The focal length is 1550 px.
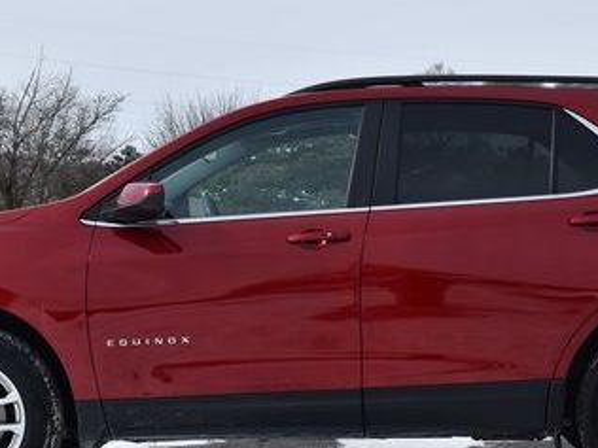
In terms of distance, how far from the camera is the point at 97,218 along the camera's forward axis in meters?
6.27

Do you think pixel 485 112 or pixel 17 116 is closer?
pixel 485 112

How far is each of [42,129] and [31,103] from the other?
1.32m

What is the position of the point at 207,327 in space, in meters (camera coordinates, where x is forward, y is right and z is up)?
(6.11, -0.36, -0.41)

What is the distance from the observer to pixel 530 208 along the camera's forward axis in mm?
6149

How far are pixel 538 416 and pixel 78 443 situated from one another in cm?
185

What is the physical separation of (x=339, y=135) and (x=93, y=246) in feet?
3.62

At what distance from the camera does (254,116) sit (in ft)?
21.1

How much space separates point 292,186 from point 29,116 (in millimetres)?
51818

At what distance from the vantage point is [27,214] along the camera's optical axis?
6.36m

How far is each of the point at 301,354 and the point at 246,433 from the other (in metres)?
0.39

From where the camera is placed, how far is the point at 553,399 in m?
6.09

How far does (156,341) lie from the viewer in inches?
241

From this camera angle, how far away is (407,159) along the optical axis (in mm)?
6284

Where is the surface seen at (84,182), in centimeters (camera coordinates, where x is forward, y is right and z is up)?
(5644, -781, 151)

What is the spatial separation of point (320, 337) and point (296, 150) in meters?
0.82

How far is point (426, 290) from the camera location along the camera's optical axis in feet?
19.9

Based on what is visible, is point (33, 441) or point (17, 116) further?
point (17, 116)

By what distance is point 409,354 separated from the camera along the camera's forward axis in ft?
19.9

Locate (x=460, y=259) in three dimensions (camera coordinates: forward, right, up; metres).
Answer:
(6.08, 0.64, -0.14)
